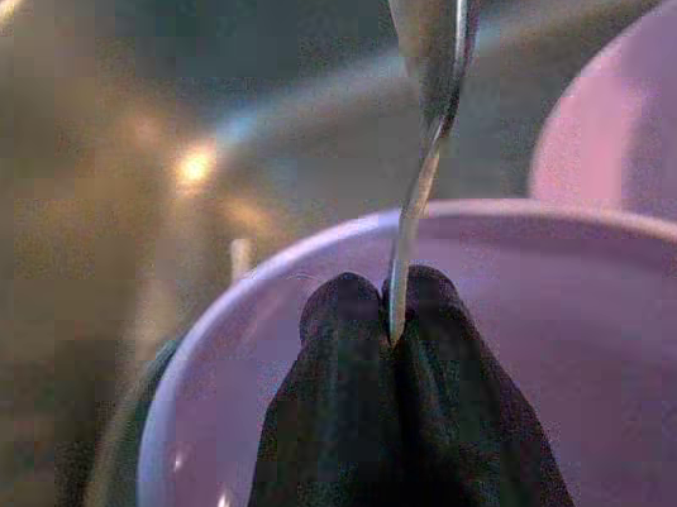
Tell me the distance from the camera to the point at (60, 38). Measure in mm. In this image, the depth of the point at (60, 38) is roughly 229 mm.
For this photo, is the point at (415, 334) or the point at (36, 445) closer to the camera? For the point at (415, 334) versus the point at (36, 445), closer to the camera is the point at (415, 334).
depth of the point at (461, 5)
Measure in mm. The scene depth at the point at (461, 5) is 82 mm.
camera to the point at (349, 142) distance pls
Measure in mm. In camera coordinates, the point at (349, 142) has a depth of 257 mm.
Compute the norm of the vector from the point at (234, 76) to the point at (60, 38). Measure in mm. The distance separating the point at (234, 76) and the point at (60, 38) is roughly 80 mm.
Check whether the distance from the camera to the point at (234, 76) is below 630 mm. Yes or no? Yes
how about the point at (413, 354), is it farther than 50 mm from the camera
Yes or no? Yes
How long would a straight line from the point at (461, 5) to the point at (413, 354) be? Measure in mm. The distance from the point at (461, 5) to the point at (413, 354) is 56 mm.
